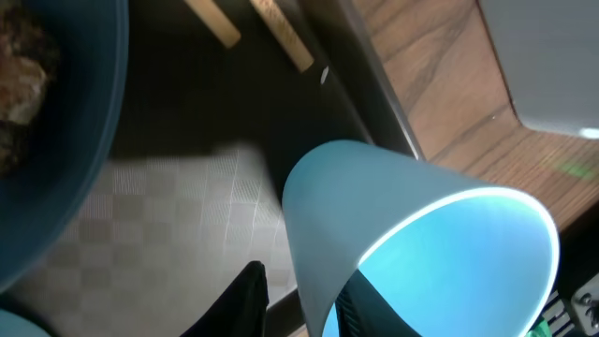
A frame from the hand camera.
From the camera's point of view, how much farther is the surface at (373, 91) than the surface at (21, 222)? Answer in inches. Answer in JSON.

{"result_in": 1.9}

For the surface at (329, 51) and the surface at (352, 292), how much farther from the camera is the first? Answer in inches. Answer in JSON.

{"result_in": 2.3}

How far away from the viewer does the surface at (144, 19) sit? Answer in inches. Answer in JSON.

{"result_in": 4.3}

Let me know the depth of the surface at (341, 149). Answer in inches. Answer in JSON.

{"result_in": 5.2}

